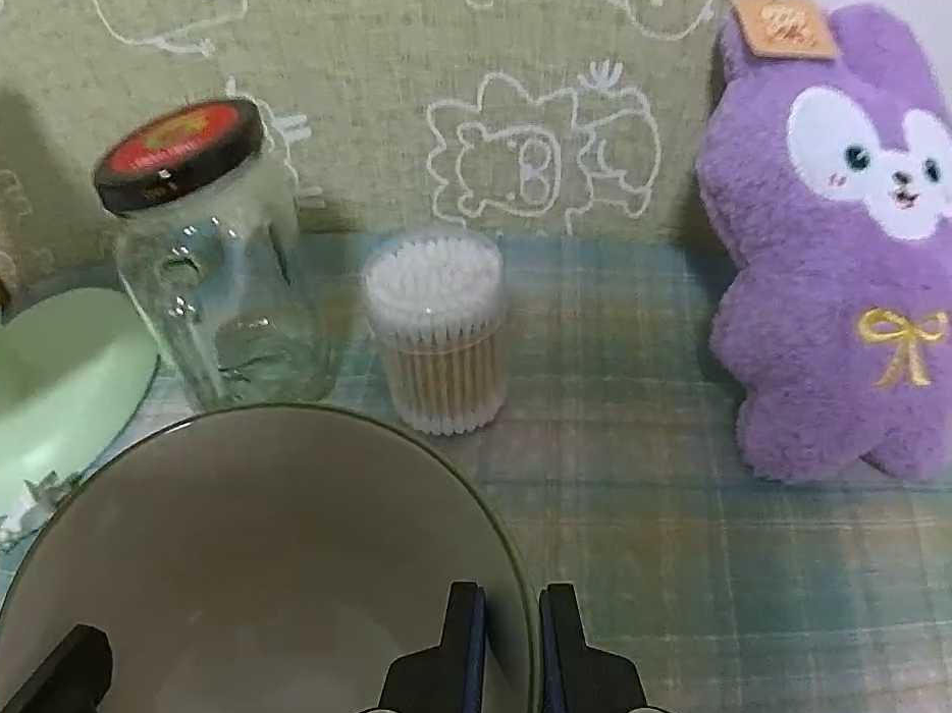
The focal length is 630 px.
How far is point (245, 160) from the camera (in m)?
0.20
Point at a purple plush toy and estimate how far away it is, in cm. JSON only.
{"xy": [837, 175], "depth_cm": 20.0}
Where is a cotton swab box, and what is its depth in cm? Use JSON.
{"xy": [435, 285], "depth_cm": 23.2}
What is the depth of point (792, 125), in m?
0.20
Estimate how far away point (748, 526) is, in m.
0.24
